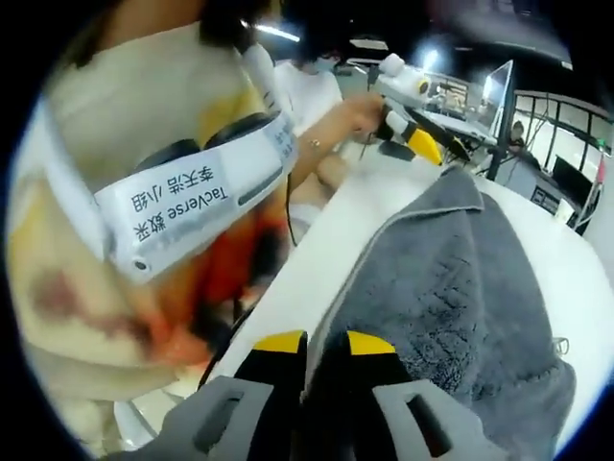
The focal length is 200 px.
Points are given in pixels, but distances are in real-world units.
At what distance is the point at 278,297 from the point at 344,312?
6.3 cm

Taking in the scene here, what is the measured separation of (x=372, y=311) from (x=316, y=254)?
90 mm

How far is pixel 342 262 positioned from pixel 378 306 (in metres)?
0.065

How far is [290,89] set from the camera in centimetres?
66.4

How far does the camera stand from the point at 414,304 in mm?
171

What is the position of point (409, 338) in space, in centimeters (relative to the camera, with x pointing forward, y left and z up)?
(14.6, -7.9, -8.5)

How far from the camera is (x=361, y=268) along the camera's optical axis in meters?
0.204

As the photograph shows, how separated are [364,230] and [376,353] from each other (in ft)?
0.632

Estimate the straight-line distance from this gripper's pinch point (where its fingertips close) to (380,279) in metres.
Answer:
0.087

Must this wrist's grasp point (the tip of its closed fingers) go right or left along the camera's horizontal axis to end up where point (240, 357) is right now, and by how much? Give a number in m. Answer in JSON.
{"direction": "left", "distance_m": 0.073}

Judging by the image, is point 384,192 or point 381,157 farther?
point 381,157

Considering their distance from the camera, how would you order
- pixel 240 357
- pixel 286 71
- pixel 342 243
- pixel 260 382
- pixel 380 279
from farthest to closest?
pixel 286 71, pixel 342 243, pixel 380 279, pixel 240 357, pixel 260 382

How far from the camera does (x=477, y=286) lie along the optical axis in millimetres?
175

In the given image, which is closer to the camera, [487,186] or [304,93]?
[487,186]

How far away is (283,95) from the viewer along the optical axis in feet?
2.147

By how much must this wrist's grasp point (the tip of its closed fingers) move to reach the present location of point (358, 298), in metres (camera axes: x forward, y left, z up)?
(0.051, -0.027, 0.001)

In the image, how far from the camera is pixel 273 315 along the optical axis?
0.169m

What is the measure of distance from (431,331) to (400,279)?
0.064 metres

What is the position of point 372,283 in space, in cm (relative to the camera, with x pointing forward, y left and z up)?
(19.0, -5.4, -4.4)

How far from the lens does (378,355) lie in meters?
0.080

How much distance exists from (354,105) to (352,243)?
0.244 meters

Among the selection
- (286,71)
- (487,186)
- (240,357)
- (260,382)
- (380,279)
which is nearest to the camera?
(260,382)

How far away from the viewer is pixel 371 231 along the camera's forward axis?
258mm

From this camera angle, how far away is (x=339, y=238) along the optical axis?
0.248 meters

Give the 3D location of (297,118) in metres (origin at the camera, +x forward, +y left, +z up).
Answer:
(0.734, 0.079, 0.497)

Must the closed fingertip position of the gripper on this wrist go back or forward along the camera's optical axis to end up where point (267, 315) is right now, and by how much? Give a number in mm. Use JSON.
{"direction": "forward", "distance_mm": 40}

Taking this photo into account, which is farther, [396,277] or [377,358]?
[396,277]
